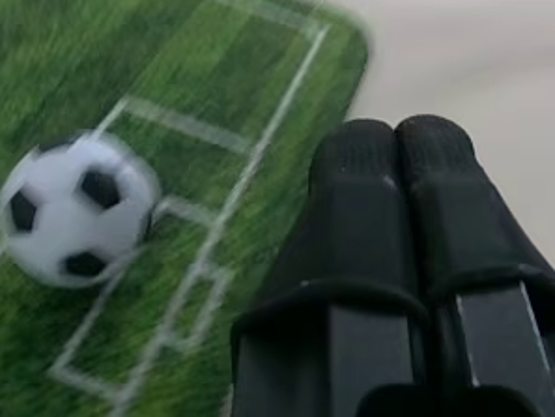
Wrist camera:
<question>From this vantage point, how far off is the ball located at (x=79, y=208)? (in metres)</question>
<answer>0.116 metres</answer>
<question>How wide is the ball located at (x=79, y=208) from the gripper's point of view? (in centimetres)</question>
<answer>2.5 centimetres</answer>
